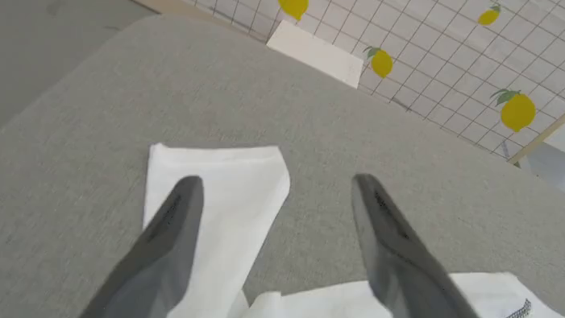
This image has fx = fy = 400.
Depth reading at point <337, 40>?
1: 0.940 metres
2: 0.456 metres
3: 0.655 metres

1

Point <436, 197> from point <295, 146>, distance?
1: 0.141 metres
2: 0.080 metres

1

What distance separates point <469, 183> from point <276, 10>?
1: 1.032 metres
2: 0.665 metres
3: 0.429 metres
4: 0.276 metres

2

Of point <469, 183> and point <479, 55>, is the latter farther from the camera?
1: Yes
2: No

1

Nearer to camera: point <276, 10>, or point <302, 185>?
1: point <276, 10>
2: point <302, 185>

2

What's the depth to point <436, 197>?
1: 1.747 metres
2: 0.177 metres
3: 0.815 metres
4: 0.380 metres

4

